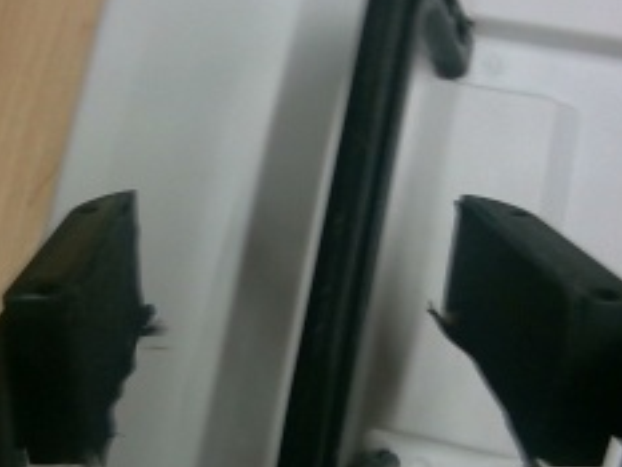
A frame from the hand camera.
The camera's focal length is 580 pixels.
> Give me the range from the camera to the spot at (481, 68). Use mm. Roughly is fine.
177 millimeters.
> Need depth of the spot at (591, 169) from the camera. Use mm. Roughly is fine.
176 millimeters.
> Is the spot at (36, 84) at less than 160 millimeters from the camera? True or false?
False.
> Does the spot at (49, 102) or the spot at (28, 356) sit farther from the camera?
The spot at (49, 102).
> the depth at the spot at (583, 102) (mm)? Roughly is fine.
178 millimeters.
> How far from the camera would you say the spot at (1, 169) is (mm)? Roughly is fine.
278 millimeters.
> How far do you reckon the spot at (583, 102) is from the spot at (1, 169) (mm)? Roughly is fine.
257 millimeters.
